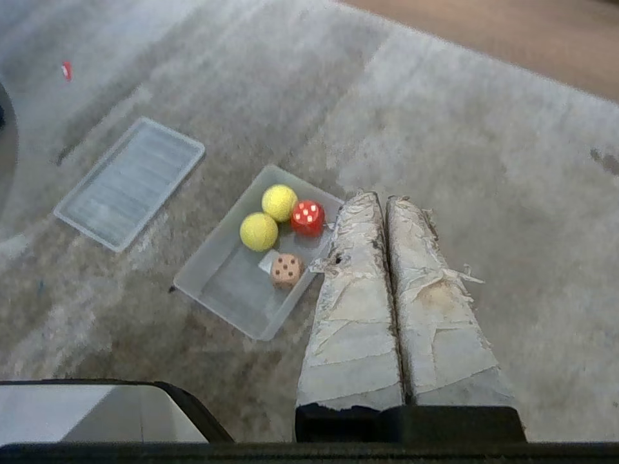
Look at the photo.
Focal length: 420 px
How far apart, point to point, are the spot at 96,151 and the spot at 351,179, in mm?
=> 553mm.
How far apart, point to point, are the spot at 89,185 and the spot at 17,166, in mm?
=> 185mm.
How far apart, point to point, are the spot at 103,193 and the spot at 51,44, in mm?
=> 517mm.
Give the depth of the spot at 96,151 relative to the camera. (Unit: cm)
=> 92.7cm.
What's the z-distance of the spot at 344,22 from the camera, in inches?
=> 40.2in.
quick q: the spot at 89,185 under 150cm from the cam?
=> Yes.
